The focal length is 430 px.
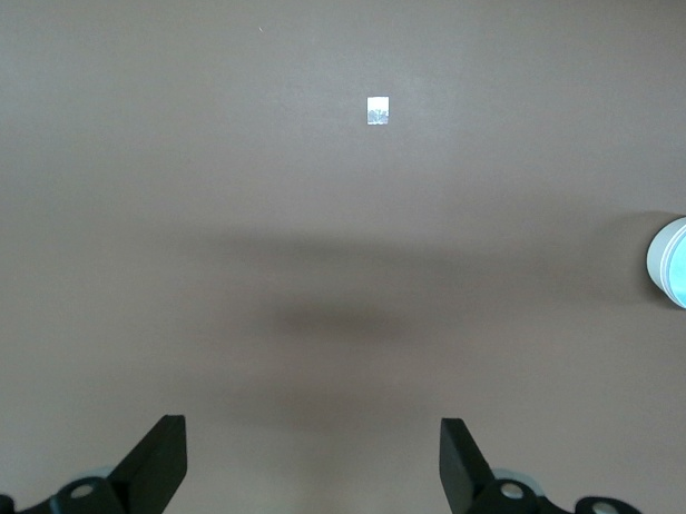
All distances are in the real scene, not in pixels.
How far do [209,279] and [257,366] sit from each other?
0.448ft

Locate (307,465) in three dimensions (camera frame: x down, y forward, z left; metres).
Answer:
(0.307, 0.626, 0.052)

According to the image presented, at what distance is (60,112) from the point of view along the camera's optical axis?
1.711 feet

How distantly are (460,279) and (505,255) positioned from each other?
0.206 ft

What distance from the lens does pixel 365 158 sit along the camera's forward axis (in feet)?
1.709

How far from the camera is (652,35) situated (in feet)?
1.567

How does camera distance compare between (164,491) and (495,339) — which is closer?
(164,491)

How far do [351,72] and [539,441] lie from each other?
55.3cm

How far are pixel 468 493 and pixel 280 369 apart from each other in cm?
50.0

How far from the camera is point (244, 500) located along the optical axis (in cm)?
64.5

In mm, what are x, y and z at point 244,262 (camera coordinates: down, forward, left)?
(7, 557, 127)

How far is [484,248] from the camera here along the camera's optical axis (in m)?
0.541

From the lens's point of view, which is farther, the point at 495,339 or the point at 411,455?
the point at 411,455

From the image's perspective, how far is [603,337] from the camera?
1.846ft

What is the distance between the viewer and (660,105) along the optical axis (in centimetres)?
49.4

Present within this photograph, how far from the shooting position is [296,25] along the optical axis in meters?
0.489

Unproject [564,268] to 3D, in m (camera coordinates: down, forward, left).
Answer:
(0.015, 0.543, -0.279)

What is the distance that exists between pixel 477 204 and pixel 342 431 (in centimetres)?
36.3

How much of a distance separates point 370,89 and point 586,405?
1.666 feet

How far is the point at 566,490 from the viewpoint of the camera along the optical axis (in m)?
0.617

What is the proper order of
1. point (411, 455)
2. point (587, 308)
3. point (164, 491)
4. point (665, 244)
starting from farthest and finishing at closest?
point (411, 455) > point (587, 308) > point (665, 244) > point (164, 491)

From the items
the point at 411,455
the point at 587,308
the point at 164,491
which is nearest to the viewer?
the point at 164,491

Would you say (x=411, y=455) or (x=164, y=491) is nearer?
(x=164, y=491)
